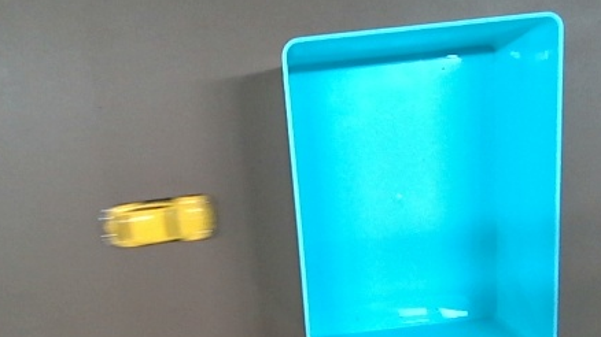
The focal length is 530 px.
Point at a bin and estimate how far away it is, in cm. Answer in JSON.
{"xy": [423, 200], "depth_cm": 58.0}
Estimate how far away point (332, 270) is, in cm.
59.4
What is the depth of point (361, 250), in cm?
59.0
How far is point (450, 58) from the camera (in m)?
0.549
